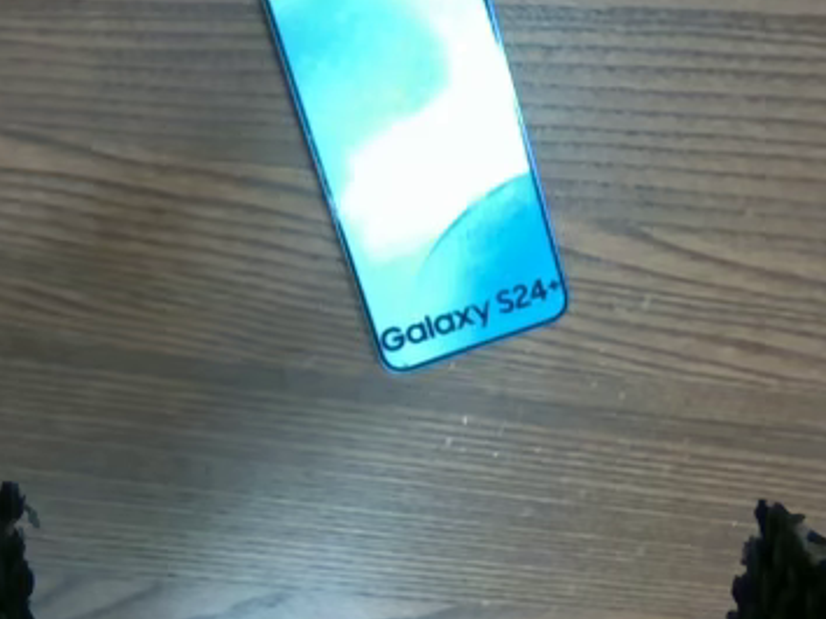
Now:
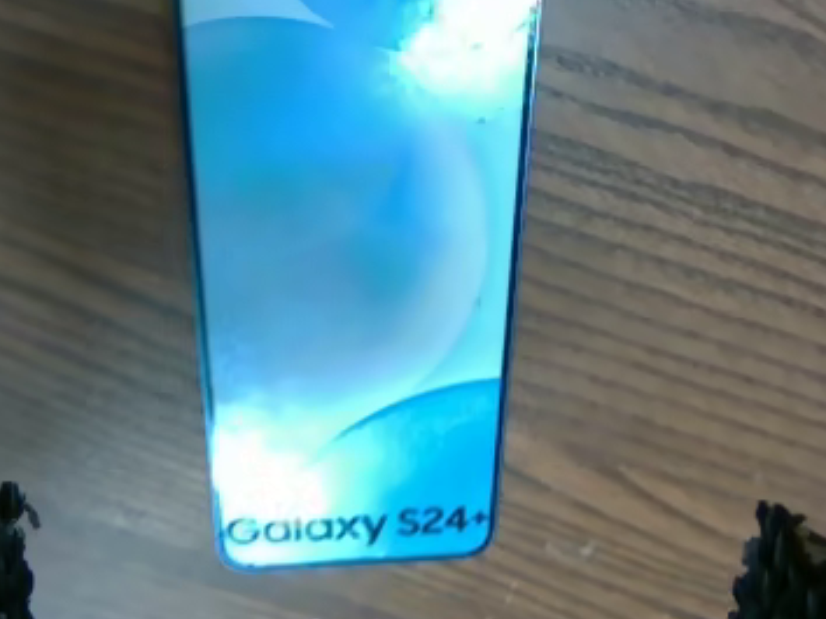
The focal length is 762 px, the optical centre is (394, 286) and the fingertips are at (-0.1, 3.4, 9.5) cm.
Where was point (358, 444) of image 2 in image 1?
[448, 251]
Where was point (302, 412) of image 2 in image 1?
[406, 236]
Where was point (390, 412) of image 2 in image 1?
[462, 219]
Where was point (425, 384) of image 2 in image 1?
[477, 194]
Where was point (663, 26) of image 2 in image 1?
out of view
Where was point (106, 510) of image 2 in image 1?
[296, 358]
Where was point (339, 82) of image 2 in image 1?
[365, 4]
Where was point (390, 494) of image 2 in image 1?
[484, 282]
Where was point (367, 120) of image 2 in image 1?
[388, 23]
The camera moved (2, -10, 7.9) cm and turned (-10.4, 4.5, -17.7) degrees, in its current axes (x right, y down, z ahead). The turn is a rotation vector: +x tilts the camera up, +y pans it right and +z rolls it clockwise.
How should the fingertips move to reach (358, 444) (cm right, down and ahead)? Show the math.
Match in image 1: (448, 251)
Lens distortion: small
With the camera's turn undone = (448, 251) rotated by (10.4, -4.5, 17.7) degrees = (419, 122)
Shift in y = 122 - 444 = -322 px
Pixels from centre = 122 - 286 = -164 px
Depth = (focal length * move down - pixels from centre * move ahead) / shift = (762 * (-10) - (-164) * 7.9) / (-322) = (-7620 - (-1295.6)) / (-322) = -6324.4 / (-322) = 19.6 cm
Right of the camera = (x - centre x) * depth / focal length = (358 - 394) * 19.6 / 762 = -0.9 cm
Down from the camera = (y - centre y) * depth / focal length = (444 - 286) * 19.6 / 762 = 4.1 cm
From the fingertips = (right, down, depth) - fingertips = (-0.9, 4.1, 19.6) - (-0.1, 3.4, 9.5) = (-0.8, 0.7, 10.1) cm
If I closed now, would that point be between the fingertips? no
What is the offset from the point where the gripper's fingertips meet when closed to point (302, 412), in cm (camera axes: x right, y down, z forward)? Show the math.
Match in image 1: (406, 236)
Lens distortion: small
With the camera's turn undone = (406, 236) rotated by (10.4, -4.5, 17.7) degrees = (383, 93)
Shift in y = 93 - 412 = -319 px
Pixels from centre = 93 - 286 = -193 px
Depth = (focal length * move down - pixels from centre * move ahead) / shift = (762 * (-10) - (-193) * 7.9) / (-319) = (-7620 - (-1524.7)) / (-319) = -6095.3 / (-319) = 19.1 cm
Right of the camera = (x - centre x) * depth / focal length = (302 - 394) * 19.1 / 762 = -2.3 cm
Down from the camera = (y - centre y) * depth / focal length = (412 - 286) * 19.1 / 762 = 3.2 cm
From the fingertips = (right, down, depth) - fingertips = (-2.3, 3.2, 19.1) - (-0.1, 3.4, 9.5) = (-2.2, -0.2, 9.6) cm
If I closed now, would that point be between the fingertips? no
